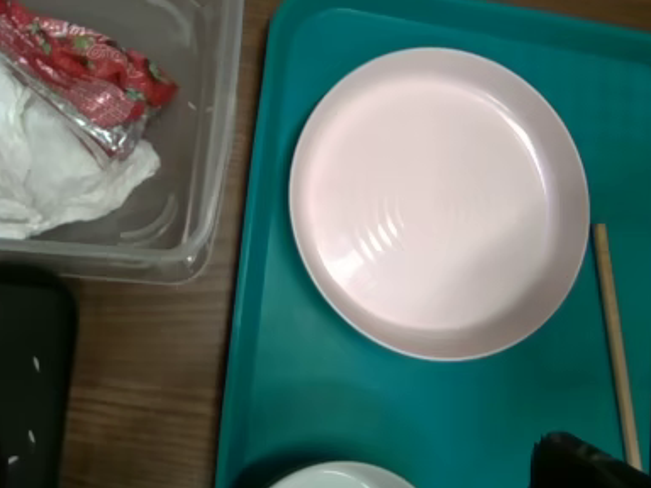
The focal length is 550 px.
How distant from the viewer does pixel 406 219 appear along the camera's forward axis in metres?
0.345

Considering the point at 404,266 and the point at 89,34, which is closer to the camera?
the point at 89,34

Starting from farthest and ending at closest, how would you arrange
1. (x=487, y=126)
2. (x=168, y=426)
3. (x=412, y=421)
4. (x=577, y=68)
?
(x=577, y=68) > (x=487, y=126) > (x=412, y=421) > (x=168, y=426)

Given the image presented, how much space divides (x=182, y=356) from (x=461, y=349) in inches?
6.45

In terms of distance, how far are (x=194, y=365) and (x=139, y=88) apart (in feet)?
0.512

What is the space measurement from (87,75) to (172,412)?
18.9 centimetres

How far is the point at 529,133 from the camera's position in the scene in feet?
1.195

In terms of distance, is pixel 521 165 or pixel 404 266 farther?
pixel 521 165

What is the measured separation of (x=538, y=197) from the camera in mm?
365

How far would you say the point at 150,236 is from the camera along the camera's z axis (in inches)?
12.01

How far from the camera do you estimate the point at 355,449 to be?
0.324m

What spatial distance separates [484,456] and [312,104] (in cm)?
24.0

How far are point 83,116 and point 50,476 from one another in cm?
19.4

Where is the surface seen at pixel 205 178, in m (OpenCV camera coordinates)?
(-0.049, -0.026, 0.222)

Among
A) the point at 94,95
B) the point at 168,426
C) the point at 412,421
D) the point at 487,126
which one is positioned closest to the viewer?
the point at 94,95

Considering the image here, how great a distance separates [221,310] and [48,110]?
146mm

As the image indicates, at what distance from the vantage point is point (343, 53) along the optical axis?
35.3cm

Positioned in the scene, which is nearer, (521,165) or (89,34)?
(89,34)

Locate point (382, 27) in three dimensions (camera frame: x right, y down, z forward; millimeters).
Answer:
(35, -138, 361)

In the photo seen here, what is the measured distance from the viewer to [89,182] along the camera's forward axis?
289 millimetres

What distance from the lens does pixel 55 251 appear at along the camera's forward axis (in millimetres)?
227

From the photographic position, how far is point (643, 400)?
373 millimetres

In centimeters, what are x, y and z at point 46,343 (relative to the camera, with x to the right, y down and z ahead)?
(-15.3, 5.5, 28.7)
